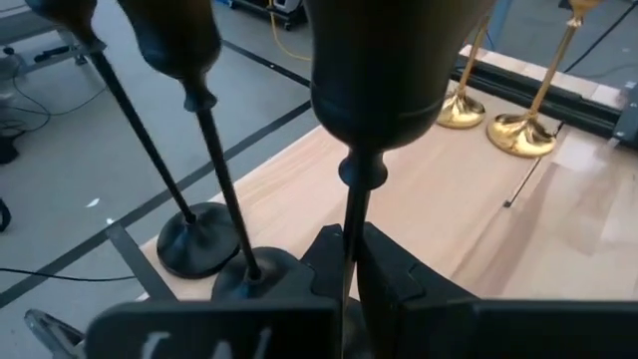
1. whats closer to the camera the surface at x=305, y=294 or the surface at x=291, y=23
I'd say the surface at x=305, y=294.
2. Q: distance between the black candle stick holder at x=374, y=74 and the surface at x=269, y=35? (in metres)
approx 3.00 m
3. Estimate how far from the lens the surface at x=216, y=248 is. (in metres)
Roughly 0.24 m from the viewpoint.
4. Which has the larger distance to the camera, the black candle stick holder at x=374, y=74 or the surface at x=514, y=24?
The surface at x=514, y=24 is further.
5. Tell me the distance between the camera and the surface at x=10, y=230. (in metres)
About 1.45 m.
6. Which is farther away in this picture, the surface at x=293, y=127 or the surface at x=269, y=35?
It would be the surface at x=269, y=35.
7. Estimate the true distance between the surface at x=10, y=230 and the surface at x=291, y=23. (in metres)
approx 2.39 m
